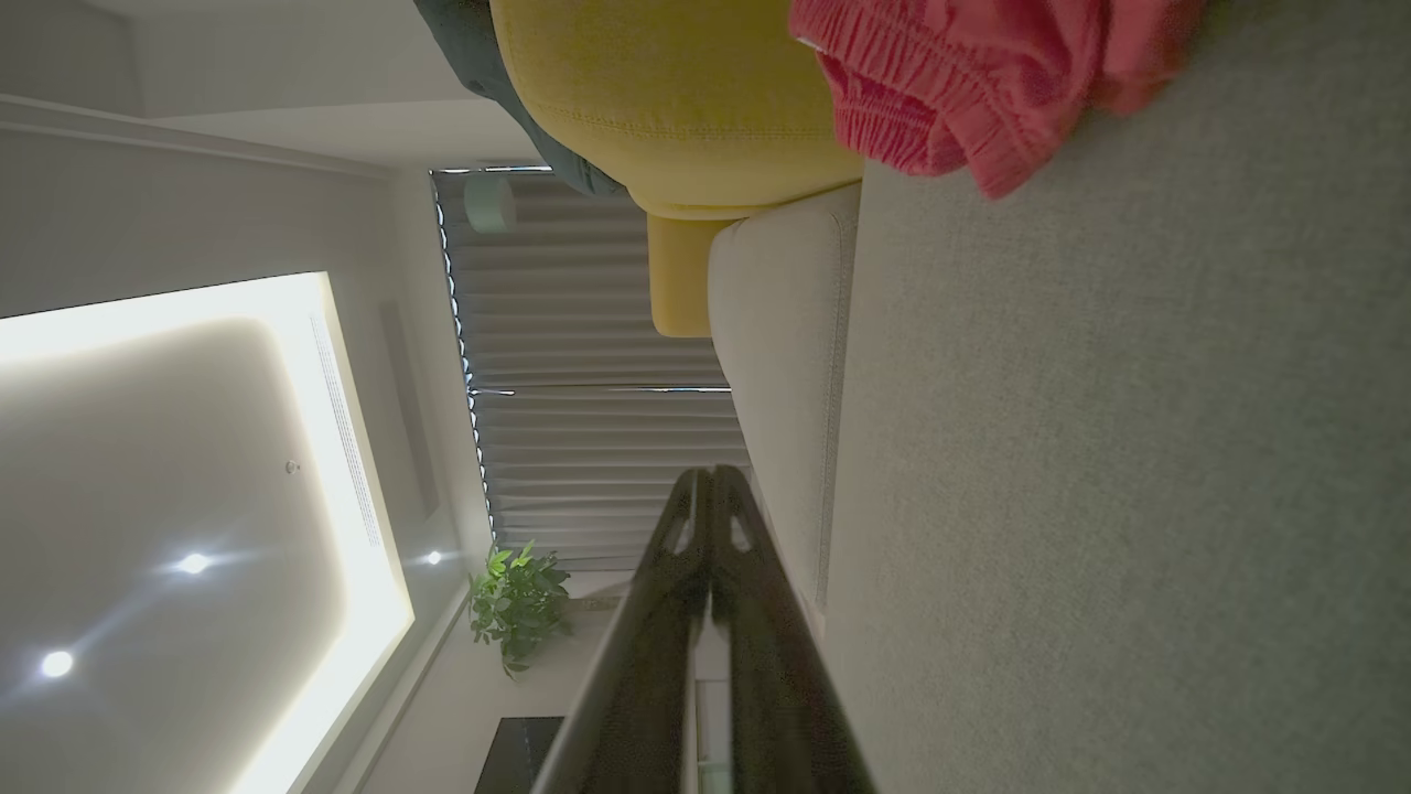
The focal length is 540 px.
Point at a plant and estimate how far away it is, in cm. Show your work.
Position in the image: (518, 600)
Edge pixels: (474, 637), (558, 568)
Size in pixels = √((558 - 474)² + (637 - 568)²) = 109 px
True size ≈ 74.4 cm
Depth = focal length × true size / size in pixels = 540 × 74.4 / 109 = 368.6 cm
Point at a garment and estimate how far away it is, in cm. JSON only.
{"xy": [970, 77], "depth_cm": 13.9}
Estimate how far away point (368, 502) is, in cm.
297.4
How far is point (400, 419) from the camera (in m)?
3.540
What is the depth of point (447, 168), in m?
3.348
